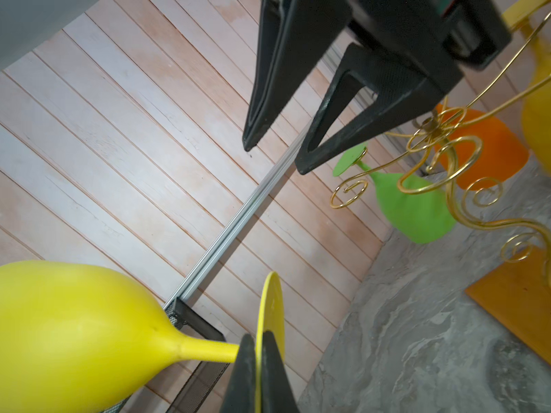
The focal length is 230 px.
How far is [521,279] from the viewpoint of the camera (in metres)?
0.386

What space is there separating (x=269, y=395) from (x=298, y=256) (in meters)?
0.580

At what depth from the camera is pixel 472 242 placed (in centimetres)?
50.8

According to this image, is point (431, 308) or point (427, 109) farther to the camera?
point (431, 308)

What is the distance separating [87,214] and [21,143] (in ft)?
0.609

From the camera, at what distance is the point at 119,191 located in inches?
19.51

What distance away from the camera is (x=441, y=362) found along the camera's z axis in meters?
0.400

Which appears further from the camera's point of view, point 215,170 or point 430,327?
point 215,170

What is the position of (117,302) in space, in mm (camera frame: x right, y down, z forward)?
(-83, 47, 113)

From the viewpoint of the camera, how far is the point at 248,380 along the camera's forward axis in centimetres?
6.7

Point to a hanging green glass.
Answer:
(412,210)

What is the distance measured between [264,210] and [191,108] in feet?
1.010

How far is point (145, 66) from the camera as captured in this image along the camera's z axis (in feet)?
1.806

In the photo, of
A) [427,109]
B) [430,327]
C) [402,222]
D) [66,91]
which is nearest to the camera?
[427,109]

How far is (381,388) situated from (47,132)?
0.825 meters

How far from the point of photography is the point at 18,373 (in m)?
0.089

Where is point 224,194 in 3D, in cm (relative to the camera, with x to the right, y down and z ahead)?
(-13.3, -2.7, 58.4)

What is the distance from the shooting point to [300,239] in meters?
0.644
